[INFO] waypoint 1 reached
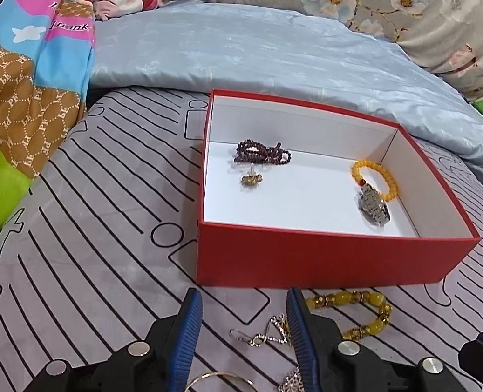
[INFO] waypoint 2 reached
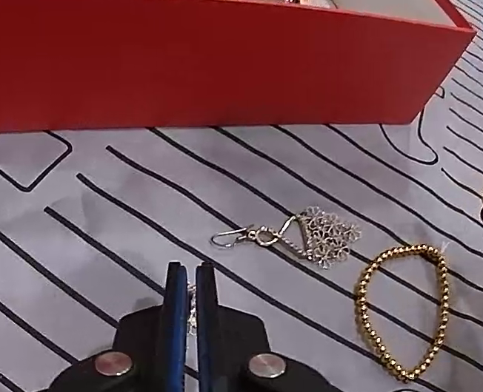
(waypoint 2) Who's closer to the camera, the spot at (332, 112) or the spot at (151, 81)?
the spot at (151, 81)
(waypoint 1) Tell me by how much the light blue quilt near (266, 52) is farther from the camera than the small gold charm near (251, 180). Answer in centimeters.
approximately 26.4 cm
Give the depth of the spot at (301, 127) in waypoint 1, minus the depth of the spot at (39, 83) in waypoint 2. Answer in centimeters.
16.9 cm
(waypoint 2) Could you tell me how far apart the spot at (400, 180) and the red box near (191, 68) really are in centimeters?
approximately 11.6 cm
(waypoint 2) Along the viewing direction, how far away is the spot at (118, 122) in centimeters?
approximately 17.3 cm
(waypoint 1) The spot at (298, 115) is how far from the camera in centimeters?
approximately 30.2 cm
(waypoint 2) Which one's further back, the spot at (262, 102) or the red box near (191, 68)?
the spot at (262, 102)
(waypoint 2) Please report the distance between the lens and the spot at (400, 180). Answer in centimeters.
approximately 21.1 cm
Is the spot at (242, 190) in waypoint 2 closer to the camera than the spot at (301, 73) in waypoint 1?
yes
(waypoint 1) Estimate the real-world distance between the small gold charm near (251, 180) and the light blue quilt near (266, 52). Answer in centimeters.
approximately 38.7 cm
